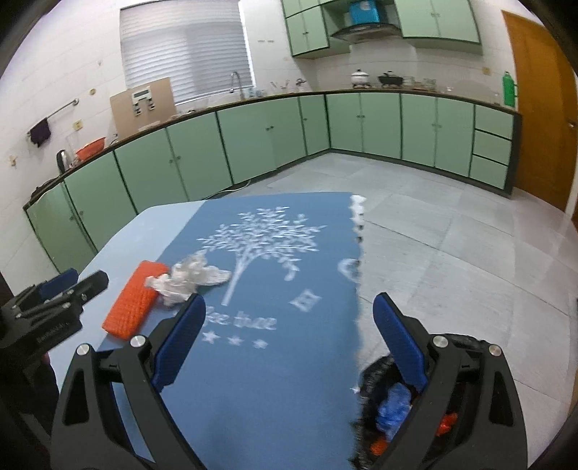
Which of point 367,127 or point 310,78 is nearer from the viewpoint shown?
point 367,127

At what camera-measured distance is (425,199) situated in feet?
4.334

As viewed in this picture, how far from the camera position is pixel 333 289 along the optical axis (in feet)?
0.731

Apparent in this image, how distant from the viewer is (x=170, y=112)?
140.9cm

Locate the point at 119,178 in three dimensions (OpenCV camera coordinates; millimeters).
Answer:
(-1201, -409, 1171)

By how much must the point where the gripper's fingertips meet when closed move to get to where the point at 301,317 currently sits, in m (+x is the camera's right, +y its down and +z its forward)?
(0.009, 0.043, 0.078)

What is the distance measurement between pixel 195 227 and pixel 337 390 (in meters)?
0.366

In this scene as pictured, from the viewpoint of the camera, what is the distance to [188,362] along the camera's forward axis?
0.176 meters

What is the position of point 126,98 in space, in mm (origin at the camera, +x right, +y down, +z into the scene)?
(-1275, -1077, 1103)

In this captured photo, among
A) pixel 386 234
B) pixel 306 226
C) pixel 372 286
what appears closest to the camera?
pixel 306 226

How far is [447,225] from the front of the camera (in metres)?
1.057

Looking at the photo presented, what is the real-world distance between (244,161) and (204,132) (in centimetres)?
45.4

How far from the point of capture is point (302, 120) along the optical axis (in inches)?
81.73

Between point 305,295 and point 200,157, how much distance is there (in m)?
1.666

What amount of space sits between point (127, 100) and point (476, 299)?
246.5cm

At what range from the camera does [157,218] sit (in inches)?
18.38

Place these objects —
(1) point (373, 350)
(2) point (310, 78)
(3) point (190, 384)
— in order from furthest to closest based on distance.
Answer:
(2) point (310, 78) > (1) point (373, 350) > (3) point (190, 384)

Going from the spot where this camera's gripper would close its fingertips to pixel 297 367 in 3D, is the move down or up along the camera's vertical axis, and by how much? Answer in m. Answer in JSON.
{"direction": "down", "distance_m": 0.074}

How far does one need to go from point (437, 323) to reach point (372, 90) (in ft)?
6.769

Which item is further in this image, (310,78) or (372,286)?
(310,78)

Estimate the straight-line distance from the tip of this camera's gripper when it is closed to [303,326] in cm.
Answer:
8.5

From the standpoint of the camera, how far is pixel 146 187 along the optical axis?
1354mm

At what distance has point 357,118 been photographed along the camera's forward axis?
2.011 m

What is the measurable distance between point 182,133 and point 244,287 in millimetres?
1593

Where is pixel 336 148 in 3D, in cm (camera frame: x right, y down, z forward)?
(54.8, -104.0, 243.8)

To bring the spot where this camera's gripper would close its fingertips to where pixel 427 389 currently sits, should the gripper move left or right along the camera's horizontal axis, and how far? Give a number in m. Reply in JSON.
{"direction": "right", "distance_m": 0.040}

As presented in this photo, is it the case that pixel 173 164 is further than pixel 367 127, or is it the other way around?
pixel 367 127
